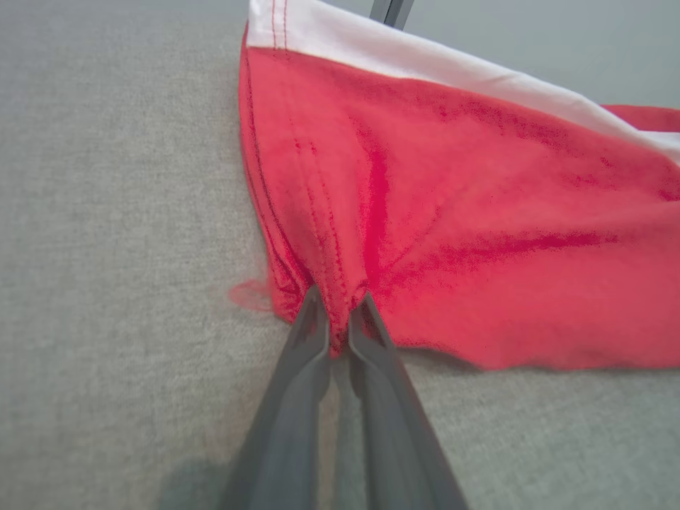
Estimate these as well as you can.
Guess how far the point at x=324, y=357 is from the lens.
Answer:
I'd say 77 millimetres.
From this vantage point, how far off is the point at x=194, y=283?
Answer:
Approximately 103 millimetres.
Can you tell me which is farther away, the point at x=475, y=341 or the point at x=558, y=246?
Answer:
I think the point at x=558, y=246.
Is the camera more than 60 millimetres away from the point at x=134, y=189? (yes/no)
Answer:
yes
